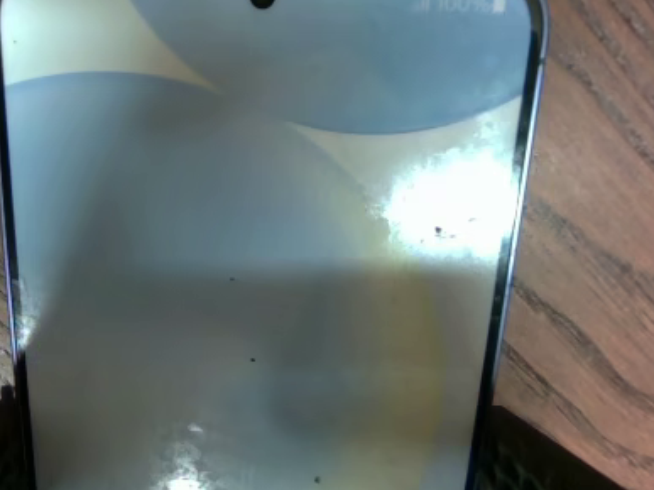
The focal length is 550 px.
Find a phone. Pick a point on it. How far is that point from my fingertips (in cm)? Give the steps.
Where the fingertips would meet: pixel (252, 432), depth ≈ 9.5 cm
Phone: pixel (266, 107), depth ≈ 7.5 cm
Forward = object depth - fingertip depth = 7.5 - 9.5 = -2.0 cm
Right of the fingertips ≈ 0.2 cm
Down from the fingertips ≈ -5.1 cm
Total distance = √(forward² + right² + down²) = √((-2.0)² + 0.2² + (-5.1)²) = 5.5 cm
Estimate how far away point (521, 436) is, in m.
0.08
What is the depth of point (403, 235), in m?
0.08
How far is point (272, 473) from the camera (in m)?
0.09
